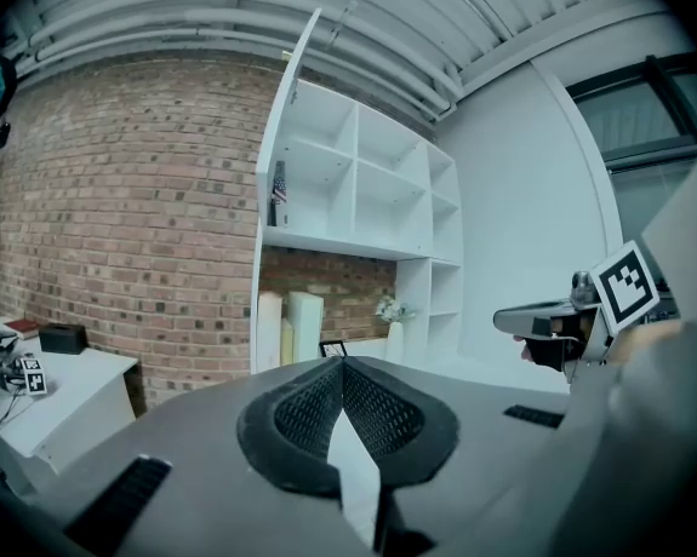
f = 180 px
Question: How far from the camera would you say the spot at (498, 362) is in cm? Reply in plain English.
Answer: Close to 96.1 cm.

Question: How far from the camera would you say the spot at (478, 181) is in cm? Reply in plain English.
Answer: Close to 108.0 cm.

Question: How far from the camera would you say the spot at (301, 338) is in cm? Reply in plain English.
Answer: Close to 50.2 cm.

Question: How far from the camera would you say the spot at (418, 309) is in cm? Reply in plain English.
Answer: Close to 82.7 cm.

